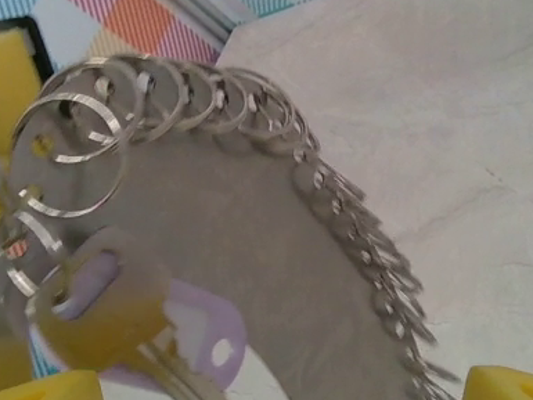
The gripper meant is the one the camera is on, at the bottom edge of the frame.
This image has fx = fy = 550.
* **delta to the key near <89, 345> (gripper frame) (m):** 0.034 left, 0.006 up and 0.005 forward
